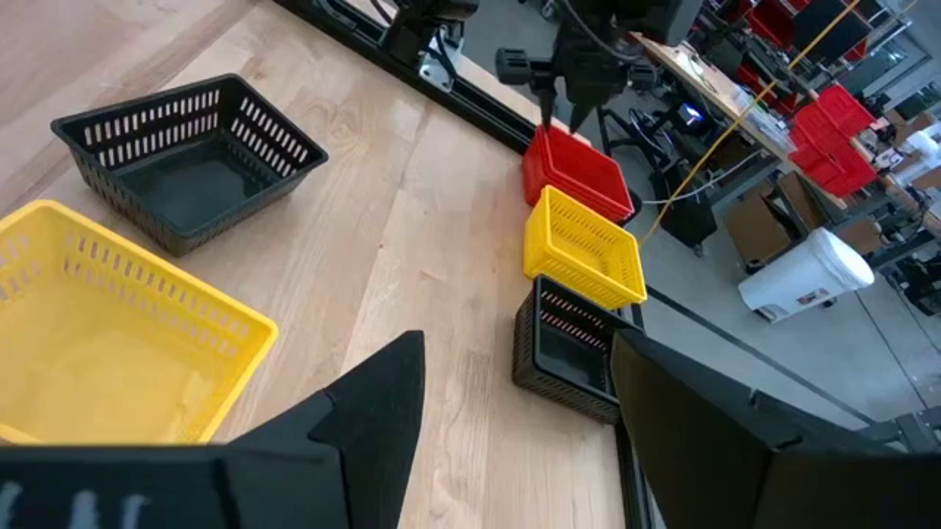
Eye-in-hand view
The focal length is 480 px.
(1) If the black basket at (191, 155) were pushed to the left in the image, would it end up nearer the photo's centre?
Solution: no
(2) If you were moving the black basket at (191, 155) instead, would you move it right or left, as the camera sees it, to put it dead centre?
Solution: right
